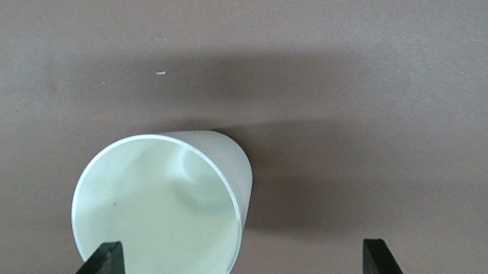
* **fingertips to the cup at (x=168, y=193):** 0.10 m
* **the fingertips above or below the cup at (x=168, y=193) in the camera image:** below
